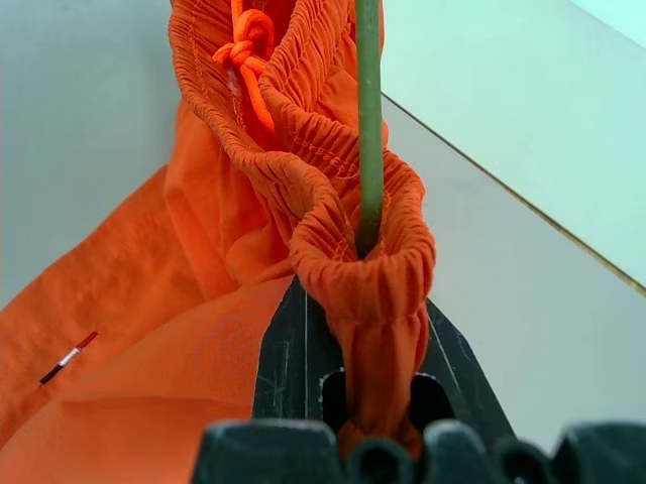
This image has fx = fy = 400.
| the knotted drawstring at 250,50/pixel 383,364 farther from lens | the knotted drawstring at 250,50 |
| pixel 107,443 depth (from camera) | 0.17 meters |
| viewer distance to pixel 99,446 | 0.17 meters |
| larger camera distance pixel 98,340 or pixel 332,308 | pixel 98,340 |
